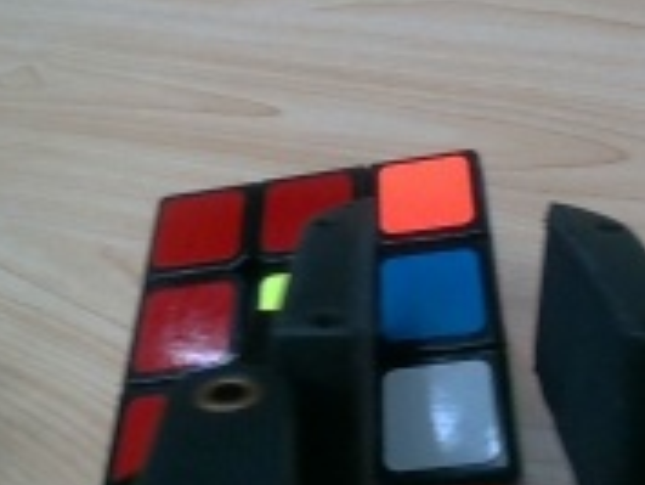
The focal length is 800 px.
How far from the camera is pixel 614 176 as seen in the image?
0.612ft

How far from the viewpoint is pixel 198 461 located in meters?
0.063

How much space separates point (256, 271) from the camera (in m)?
0.111

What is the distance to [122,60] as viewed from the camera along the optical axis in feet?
0.880

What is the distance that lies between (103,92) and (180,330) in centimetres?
17.4

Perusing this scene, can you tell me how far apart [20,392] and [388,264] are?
12.5 cm

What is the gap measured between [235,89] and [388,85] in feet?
0.158

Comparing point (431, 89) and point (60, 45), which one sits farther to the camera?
point (60, 45)

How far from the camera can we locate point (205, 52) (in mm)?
260

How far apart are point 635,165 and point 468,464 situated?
0.126 m

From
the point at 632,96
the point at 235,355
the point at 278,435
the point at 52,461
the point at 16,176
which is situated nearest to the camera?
the point at 278,435

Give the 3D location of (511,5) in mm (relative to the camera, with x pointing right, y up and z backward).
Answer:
(57, 72, -235)

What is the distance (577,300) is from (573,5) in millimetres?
167

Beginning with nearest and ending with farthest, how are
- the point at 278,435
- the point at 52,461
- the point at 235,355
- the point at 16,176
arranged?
the point at 278,435, the point at 235,355, the point at 52,461, the point at 16,176

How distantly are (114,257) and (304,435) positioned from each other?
14.7 cm

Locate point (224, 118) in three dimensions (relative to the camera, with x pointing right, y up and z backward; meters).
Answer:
(-0.029, 0.037, -0.237)

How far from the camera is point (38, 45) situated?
0.287 metres

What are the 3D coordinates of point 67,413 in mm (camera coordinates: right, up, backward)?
(-58, -39, -186)

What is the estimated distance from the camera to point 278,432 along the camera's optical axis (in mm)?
67

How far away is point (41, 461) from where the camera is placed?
180 millimetres

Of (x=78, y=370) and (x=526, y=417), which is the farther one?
(x=78, y=370)

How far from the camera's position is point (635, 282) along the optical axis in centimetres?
8.1
